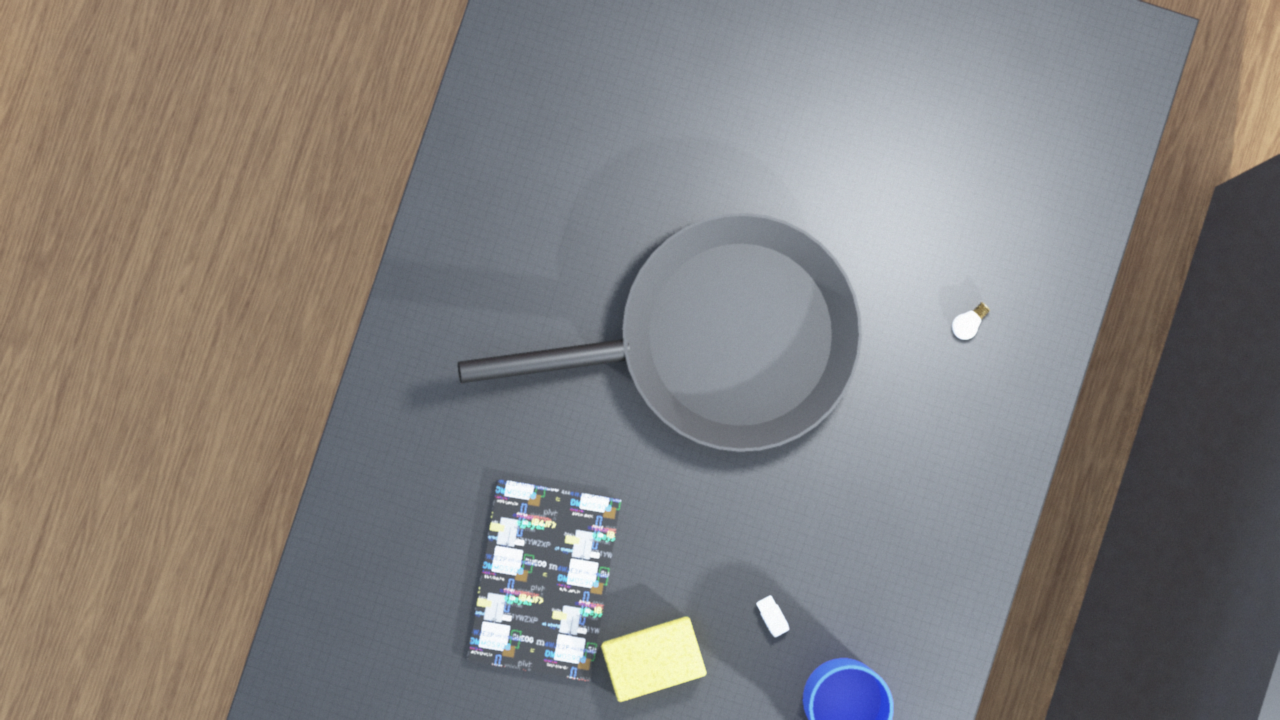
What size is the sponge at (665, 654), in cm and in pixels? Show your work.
True size ≈ 9.2 cm
Edges: (609, 672), (697, 645)
Size in pixels = √((697 - 609)² + (672 - 645)²) = 92 px
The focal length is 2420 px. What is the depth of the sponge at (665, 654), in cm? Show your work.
Distance = focal length × true size / size in pixels = 2420 × 9.2 / 92 = 242.0 cm
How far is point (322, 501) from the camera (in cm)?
246.9
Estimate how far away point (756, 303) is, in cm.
247.5
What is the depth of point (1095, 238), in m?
2.482
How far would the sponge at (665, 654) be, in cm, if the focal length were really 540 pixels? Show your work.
Distance = focal length × true size / size in pixels = 540 × 9.2 / 92 = 54.0 cm
